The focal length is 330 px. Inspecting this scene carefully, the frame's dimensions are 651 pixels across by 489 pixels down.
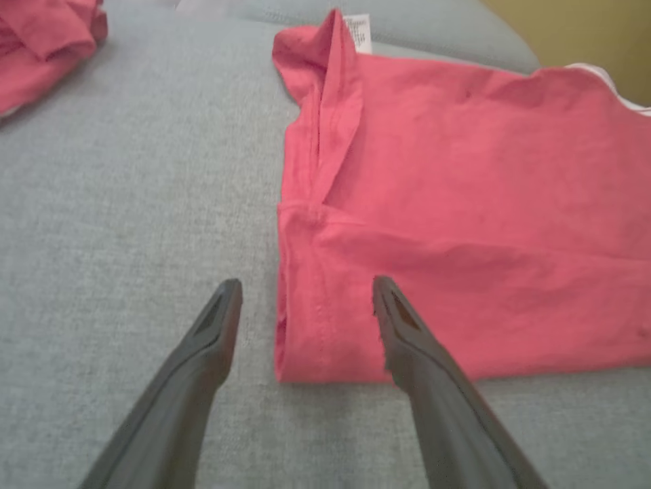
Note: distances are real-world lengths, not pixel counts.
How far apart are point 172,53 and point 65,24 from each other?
0.075m

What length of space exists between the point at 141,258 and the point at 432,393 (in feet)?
0.395

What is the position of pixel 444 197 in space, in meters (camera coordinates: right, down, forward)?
(0.066, -0.026, 0.189)

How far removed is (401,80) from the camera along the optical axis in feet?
0.830

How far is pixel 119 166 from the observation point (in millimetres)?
159

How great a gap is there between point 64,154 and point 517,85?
1.082ft

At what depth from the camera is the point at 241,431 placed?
4.28 inches

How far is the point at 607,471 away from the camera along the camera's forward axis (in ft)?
0.431

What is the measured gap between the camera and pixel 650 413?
149mm

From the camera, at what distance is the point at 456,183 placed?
0.651ft

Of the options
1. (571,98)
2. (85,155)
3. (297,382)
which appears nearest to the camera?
(297,382)

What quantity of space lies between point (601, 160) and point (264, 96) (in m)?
0.253

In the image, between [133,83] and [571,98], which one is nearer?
[133,83]

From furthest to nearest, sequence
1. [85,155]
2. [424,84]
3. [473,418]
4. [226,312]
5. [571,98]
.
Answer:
[571,98]
[424,84]
[85,155]
[226,312]
[473,418]

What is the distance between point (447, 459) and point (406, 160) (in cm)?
16.8

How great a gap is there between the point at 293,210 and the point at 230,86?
13.7cm

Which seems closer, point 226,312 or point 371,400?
point 226,312

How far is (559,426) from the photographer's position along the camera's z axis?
0.136 meters

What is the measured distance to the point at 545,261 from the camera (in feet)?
0.518

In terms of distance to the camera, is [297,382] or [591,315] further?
[591,315]

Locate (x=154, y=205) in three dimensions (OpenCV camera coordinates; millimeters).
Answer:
(-79, -18, 149)

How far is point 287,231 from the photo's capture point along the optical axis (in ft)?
0.433

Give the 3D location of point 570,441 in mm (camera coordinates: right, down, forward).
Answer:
(101, 81, 134)
